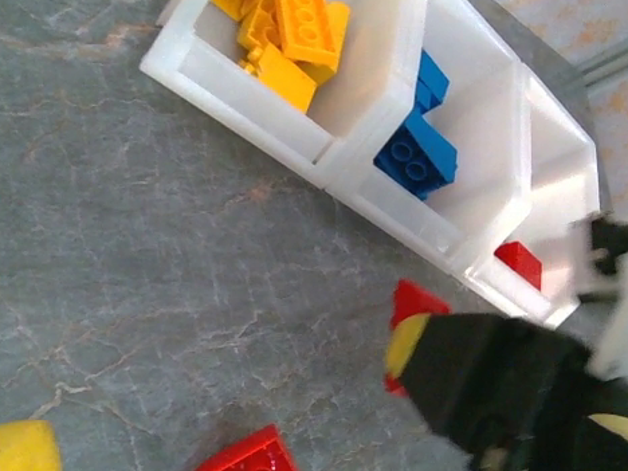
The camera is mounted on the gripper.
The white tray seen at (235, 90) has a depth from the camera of 272 mm.
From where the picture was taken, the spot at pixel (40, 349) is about 215 mm away.
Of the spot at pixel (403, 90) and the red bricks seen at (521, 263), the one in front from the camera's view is the spot at pixel (403, 90).
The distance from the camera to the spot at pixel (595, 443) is 87 mm.
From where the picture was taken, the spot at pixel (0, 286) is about 212 mm away.
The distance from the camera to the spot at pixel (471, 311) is 420 mm.
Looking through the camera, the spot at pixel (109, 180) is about 256 mm away.
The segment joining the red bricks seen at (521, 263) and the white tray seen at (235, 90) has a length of 273 mm.
